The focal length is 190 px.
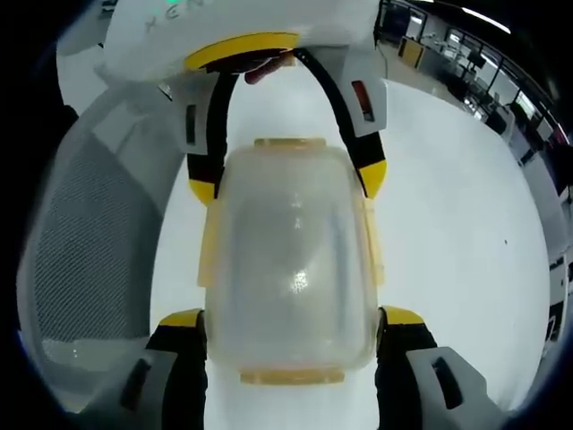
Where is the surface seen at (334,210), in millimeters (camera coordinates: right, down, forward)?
(38, -8, 159)

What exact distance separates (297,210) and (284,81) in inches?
13.57

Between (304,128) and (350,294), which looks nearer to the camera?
(350,294)

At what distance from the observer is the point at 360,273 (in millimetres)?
139

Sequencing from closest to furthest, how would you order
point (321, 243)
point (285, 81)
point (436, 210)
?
point (321, 243), point (436, 210), point (285, 81)

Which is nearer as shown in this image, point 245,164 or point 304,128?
point 245,164

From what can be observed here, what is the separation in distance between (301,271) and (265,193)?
0.242 ft

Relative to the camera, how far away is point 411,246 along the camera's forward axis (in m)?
0.188

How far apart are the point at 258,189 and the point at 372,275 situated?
0.122m

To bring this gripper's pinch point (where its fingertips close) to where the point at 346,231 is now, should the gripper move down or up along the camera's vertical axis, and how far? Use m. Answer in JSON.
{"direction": "up", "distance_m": 0.046}

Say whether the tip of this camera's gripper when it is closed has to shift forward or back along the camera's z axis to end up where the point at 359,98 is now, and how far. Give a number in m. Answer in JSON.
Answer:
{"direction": "back", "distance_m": 0.048}

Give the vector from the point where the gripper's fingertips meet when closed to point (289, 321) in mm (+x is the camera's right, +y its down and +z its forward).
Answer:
(-11, 20, 1)

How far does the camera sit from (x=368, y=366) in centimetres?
13.2

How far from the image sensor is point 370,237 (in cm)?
14.8

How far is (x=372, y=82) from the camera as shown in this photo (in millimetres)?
70

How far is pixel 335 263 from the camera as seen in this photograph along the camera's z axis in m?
0.144

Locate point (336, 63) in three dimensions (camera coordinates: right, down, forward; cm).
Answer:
(2.2, -7.4, 6.4)

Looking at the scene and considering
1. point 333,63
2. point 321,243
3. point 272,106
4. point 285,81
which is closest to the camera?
point 333,63

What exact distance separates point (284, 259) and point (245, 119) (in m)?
0.244

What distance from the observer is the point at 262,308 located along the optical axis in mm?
132

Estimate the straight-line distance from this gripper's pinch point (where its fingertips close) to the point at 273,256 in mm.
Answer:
42

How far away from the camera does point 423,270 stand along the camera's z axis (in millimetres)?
177

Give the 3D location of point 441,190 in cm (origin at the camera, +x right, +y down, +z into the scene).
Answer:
(23.8, -4.8, 22.3)

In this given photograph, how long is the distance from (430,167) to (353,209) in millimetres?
211

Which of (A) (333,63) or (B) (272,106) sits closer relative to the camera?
(A) (333,63)

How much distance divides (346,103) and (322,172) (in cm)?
9.1

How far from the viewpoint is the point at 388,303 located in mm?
164
